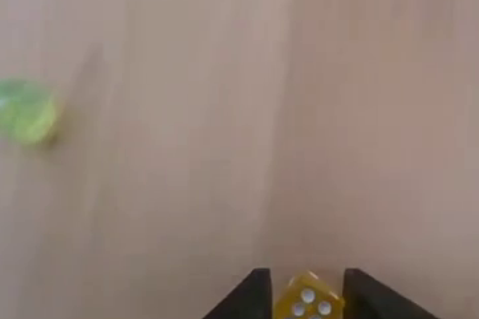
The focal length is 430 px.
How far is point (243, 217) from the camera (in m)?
0.120
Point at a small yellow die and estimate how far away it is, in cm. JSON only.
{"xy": [308, 309], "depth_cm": 11.0}
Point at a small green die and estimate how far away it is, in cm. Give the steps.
Pixel: (17, 110)
Edges: (13, 140), (24, 80)
Apparent size = √((24 − 13)² + (140 − 80)²) = 61 px
Actual size ≈ 1.8 cm
Depth = focal length × actual size / apparent size = 430 × 1.8 / 61 = 12.7 cm
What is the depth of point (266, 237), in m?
0.120
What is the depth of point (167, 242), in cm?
12.1
